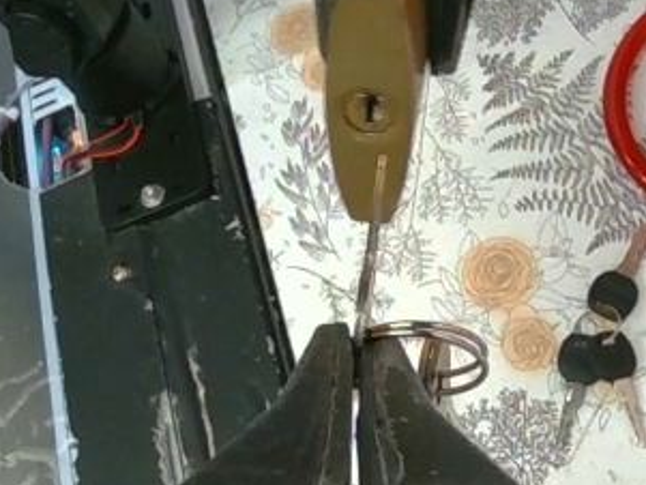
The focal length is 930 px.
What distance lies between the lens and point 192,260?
0.53 metres

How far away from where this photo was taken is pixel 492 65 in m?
0.53

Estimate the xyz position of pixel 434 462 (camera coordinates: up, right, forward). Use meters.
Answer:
(-0.021, 0.011, 0.089)

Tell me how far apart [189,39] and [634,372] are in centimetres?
35.0

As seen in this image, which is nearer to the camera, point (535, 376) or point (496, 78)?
point (535, 376)

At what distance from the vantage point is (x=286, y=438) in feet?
0.32

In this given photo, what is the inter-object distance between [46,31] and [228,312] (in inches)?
6.96

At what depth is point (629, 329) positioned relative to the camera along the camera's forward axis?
43.5 cm

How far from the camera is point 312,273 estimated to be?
0.50 metres

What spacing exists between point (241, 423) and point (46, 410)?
11.5 centimetres

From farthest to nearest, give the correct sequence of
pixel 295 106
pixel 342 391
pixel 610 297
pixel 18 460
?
pixel 295 106 > pixel 18 460 > pixel 610 297 > pixel 342 391

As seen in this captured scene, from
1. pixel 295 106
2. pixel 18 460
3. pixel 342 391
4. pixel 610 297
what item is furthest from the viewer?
pixel 295 106

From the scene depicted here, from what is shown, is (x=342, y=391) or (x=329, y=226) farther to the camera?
(x=329, y=226)

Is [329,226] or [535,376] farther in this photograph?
[329,226]

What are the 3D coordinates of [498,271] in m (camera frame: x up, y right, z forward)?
(-0.015, 0.090, 0.470)

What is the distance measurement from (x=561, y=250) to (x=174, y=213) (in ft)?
0.73

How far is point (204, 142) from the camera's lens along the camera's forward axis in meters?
0.56

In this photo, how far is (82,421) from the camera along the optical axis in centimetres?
50.4

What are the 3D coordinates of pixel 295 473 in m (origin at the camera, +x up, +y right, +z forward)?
(-0.022, -0.003, 0.087)

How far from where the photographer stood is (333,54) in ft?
0.53

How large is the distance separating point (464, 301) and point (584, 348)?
67 mm

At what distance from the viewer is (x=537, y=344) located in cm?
44.7

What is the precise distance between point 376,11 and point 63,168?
1.541 ft
